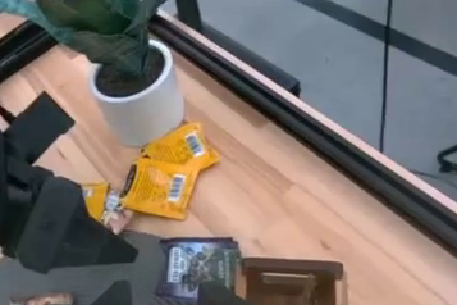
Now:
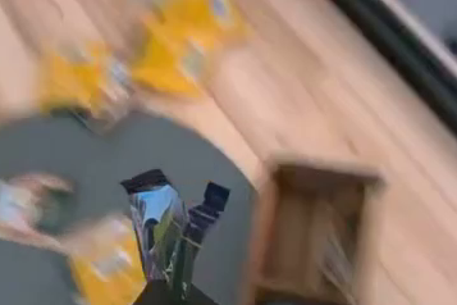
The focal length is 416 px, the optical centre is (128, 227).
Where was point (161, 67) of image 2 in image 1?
[148, 194]
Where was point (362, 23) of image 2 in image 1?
[314, 143]
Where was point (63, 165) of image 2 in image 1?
[66, 284]
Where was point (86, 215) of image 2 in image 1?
out of view
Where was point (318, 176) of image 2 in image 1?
[286, 270]
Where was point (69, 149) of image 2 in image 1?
[72, 269]
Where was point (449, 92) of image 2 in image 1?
[400, 190]
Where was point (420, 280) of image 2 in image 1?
out of view
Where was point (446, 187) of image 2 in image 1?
[420, 273]
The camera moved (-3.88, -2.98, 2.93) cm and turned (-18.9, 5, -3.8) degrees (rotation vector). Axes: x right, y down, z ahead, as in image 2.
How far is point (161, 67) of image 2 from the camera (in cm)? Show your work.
Match in image 1: (148, 194)
Lens distortion: small
Without the rotation = (148, 194) rotated by (18.9, -5, 3.8) degrees = (119, 47)
Shift in x = 119 − 161 = -42 px
Pixels from centre = 119 − 128 = -9 px
Depth = (focal length × move right − pixels from centre × move ahead) / shift = (416 × (-3.88) − (-9) × 2.93) / (-42) = (-1614.08 − (-26.37)) / (-42) = -1587.71 / (-42) = 37.8 cm
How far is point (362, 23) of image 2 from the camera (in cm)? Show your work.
Match in image 1: (314, 143)
Lens distortion: small
Without the rotation = (314, 143) rotated by (18.9, -5, 3.8) degrees = (302, 4)
Shift in x = 302 − 362 = -60 px
Pixels from centre = 302 − 128 = 174 px
Depth = (focal length × move right − pixels from centre × move ahead) / shift = (416 × (-3.88) − 174 × 2.93) / (-60) = (-1614.08 − 509.82) / (-60) = -2123.9 / (-60) = 35.4 cm
